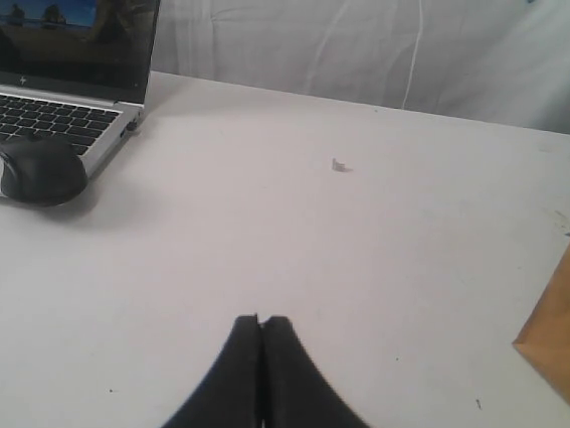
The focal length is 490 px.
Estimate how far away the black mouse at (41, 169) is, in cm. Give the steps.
Physical size ≈ 5.9 cm
Opposite edges: (36, 137), (48, 205)
Apparent size = √((48 − 36)² + (205 − 137)²) = 69 px
Depth = focal length × physical size / apparent size = 490 × 5.9 / 69 = 41.9 cm
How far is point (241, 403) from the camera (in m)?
0.079
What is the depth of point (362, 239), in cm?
43.9
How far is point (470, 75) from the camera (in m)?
0.701
